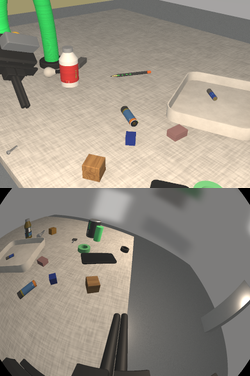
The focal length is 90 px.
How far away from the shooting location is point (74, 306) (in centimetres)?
20.0

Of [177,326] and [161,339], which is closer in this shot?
[161,339]

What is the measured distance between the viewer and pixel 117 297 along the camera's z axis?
272 mm

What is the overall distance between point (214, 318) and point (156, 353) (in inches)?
65.61

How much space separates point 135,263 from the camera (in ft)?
6.678

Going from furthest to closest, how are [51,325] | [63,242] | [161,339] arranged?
[161,339] → [63,242] → [51,325]

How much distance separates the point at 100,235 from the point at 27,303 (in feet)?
1.495

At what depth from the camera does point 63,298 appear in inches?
7.83

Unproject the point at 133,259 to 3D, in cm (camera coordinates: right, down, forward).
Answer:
(19.1, -53.6, 212.9)

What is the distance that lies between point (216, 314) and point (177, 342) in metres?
1.278

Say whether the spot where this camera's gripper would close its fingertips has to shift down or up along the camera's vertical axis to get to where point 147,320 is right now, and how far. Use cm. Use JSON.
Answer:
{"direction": "down", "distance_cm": 48.0}

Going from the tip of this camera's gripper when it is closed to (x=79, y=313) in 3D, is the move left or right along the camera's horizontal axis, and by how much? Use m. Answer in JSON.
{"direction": "left", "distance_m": 0.106}

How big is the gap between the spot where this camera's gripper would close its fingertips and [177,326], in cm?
161.5

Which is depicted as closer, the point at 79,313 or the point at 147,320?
the point at 79,313

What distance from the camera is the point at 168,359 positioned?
2.627ft

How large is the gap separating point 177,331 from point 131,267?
1421mm

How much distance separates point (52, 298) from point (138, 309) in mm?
1159

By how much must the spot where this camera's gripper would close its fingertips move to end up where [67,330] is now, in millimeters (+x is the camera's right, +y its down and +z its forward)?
(-124, 68, 53)

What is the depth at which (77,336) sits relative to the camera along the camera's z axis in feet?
0.512

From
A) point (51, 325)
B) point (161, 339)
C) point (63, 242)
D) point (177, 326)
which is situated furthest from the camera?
point (177, 326)

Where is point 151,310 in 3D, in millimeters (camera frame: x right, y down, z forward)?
(396, 432, 1289)

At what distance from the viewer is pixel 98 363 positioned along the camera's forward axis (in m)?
0.132

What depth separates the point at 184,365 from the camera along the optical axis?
73.9 cm

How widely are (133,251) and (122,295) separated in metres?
2.364

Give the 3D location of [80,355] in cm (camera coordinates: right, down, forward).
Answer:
(-9.3, 15.2, 12.9)

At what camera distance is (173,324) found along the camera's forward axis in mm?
1237
